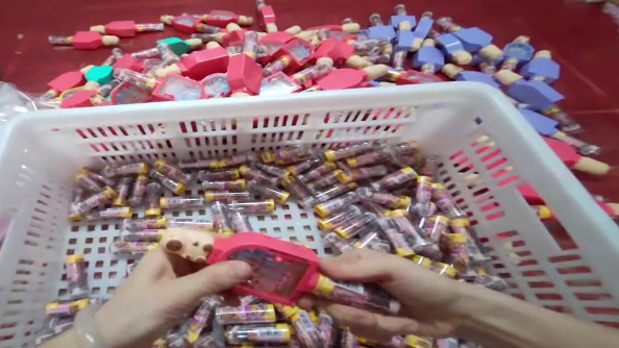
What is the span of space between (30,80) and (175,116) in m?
0.509

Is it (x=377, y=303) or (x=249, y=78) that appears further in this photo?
(x=249, y=78)

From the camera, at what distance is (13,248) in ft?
0.986

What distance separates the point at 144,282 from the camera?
8.39 inches

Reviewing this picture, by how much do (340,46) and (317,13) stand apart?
0.325 meters

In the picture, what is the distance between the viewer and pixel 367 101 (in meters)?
0.442

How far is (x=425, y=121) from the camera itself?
20.73 inches

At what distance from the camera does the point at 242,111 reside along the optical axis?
1.337ft

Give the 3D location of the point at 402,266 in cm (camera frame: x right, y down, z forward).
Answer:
(6.1, 8.6, 27.1)

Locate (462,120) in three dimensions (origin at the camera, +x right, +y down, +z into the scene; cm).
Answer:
(18.8, -9.4, 49.7)

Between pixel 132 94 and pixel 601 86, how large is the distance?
88.3cm

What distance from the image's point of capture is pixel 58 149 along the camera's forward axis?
0.369 metres

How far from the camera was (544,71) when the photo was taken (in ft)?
2.531

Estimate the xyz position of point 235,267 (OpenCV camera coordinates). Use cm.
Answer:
(-5.2, 8.5, 22.8)

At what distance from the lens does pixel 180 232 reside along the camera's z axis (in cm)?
23.1

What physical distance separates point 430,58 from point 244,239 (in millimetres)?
694

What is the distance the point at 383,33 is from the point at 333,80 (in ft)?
1.166

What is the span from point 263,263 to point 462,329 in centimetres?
15.4

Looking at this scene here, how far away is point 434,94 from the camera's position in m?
0.465
